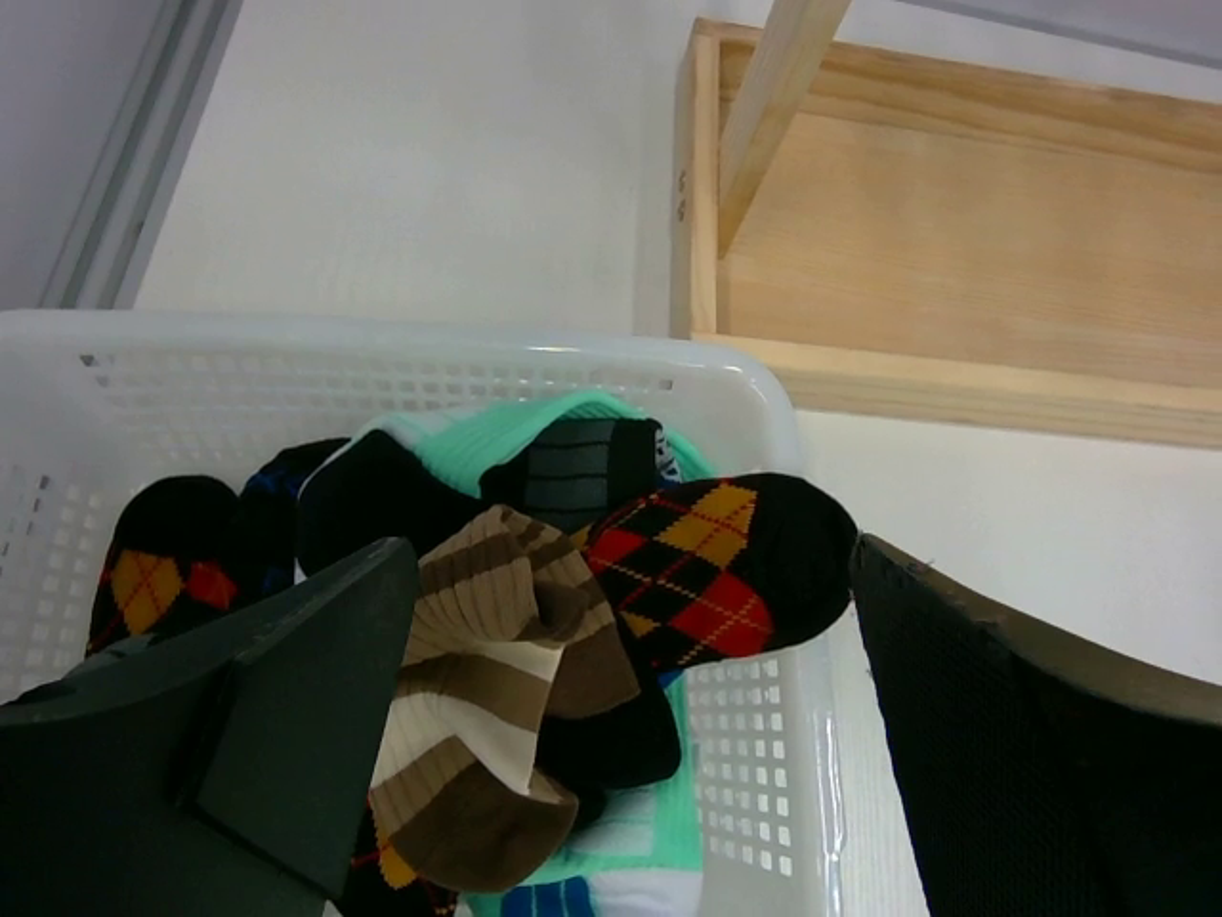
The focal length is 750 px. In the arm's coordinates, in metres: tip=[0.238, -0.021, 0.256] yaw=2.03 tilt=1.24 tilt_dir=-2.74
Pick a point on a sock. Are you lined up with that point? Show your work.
Sock: at (722, 568)
Going straight down, the gripper lands at: (569, 647)
Offset right in the picture: about 0.060 m
Offset up in the picture: about 0.032 m
Picture right, in the arm's axes = (cos(yaw), sin(yaw)) = (cos(2.03), sin(2.03)) = (-0.443, 0.896)
Picture up, in the arm's axes = (-sin(yaw), cos(yaw)) = (-0.896, -0.443)
Move = offset right * picture right + offset up * picture up = 0.060 * (-0.443, 0.896) + 0.032 * (-0.896, -0.443) = (-0.055, 0.040) m
Goal = tip + move = (0.238, -0.021) + (-0.055, 0.040) = (0.183, 0.019) m
Length of the move = sqrt((-0.055)^2 + 0.040^2) = 0.068 m
Lined up (within 0.02 m)? 0.068 >= 0.02, so no
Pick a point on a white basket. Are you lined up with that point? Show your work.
White basket: at (117, 400)
Going straight down, the gripper lands at: (569, 647)
Offset right in the picture: about -0.186 m
Offset up in the picture: about 0.095 m
Picture right, in the arm's axes = (cos(yaw), sin(yaw)) = (cos(2.03), sin(2.03)) = (-0.443, 0.896)
Picture up, in the arm's axes = (-sin(yaw), cos(yaw)) = (-0.896, -0.443)
Move = offset right * picture right + offset up * picture up = -0.186 * (-0.443, 0.896) + 0.095 * (-0.896, -0.443) = (-0.003, -0.209) m
Goal = tip + move = (0.238, -0.021) + (-0.003, -0.209) = (0.235, -0.230) m
Length of the move = sqrt((-0.003)^2 + (-0.209)^2) = 0.209 m
Lined up (within 0.02 m)? 0.209 >= 0.02, so no
